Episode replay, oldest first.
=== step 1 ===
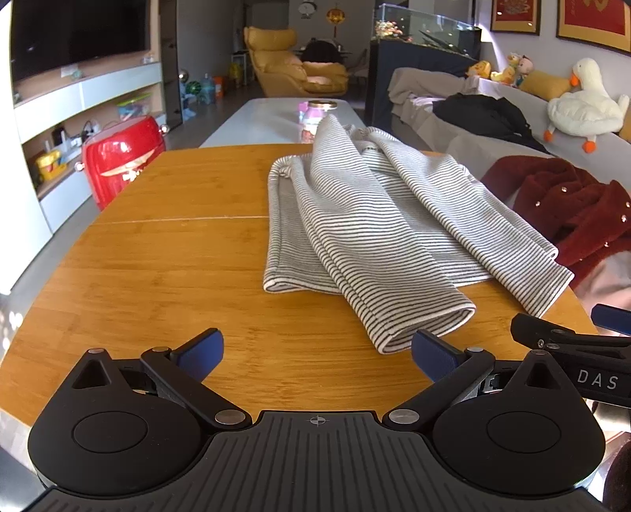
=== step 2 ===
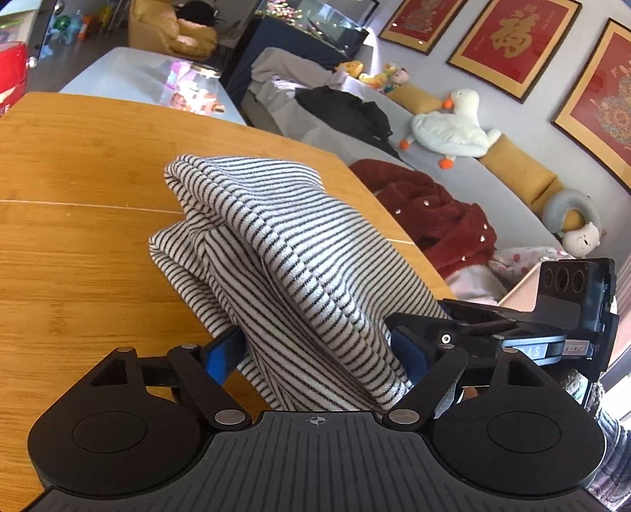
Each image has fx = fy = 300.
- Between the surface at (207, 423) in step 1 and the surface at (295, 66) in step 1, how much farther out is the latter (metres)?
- The gap is 2.074 meters.
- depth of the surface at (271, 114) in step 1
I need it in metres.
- Around 1.244 meters.
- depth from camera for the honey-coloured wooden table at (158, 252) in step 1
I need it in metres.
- The camera is 0.271 meters from the honey-coloured wooden table at (158, 252) in step 1.
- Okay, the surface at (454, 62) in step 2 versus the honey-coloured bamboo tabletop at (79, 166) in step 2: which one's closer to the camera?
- The honey-coloured bamboo tabletop at (79, 166) in step 2 is closer to the camera.
